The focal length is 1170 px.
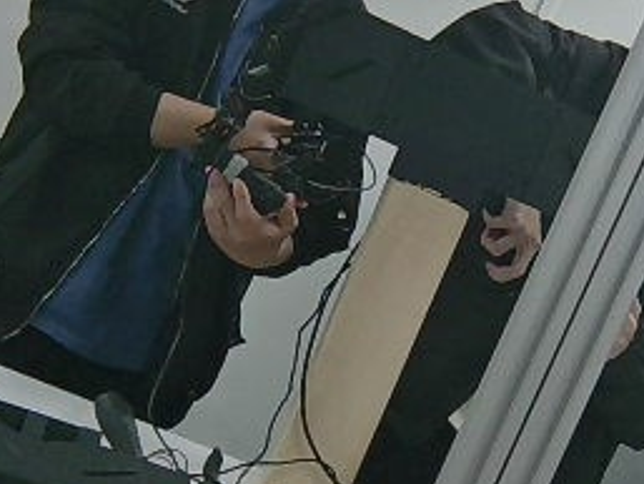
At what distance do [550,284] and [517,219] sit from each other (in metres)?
0.686

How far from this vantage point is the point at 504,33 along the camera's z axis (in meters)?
1.541

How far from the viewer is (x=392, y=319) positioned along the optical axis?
1.310 meters

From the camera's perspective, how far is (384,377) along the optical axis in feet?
4.313

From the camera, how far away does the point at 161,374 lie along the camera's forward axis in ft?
5.626

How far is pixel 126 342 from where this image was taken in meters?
1.687

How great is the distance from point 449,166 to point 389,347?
8.40 inches

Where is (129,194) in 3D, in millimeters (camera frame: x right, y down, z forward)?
(-265, -64, 1655)

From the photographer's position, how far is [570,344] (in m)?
0.699

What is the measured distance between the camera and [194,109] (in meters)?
1.592

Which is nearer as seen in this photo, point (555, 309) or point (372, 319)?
point (555, 309)

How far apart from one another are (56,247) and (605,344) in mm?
1095

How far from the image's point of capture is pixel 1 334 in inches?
65.16

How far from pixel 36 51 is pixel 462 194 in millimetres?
632

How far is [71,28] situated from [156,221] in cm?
27.9

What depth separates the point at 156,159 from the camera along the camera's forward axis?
1.655 m

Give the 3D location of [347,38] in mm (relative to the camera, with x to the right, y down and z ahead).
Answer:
(28, -219, 1283)

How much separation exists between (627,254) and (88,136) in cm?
104.7

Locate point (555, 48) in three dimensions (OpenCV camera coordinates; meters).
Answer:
(0.319, -0.264, 1.595)

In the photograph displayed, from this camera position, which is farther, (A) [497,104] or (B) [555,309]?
(A) [497,104]
